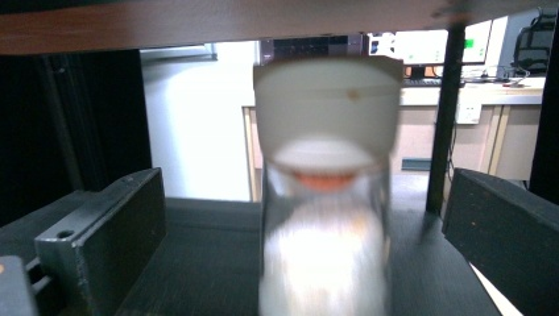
[INFO] point (500, 166) camera range: 1.24 m
[INFO] point (208, 66) camera range: 1.35 m
[INFO] point (473, 124) camera range: 1.20 m
[INFO] point (500, 162) camera range: 1.24 m
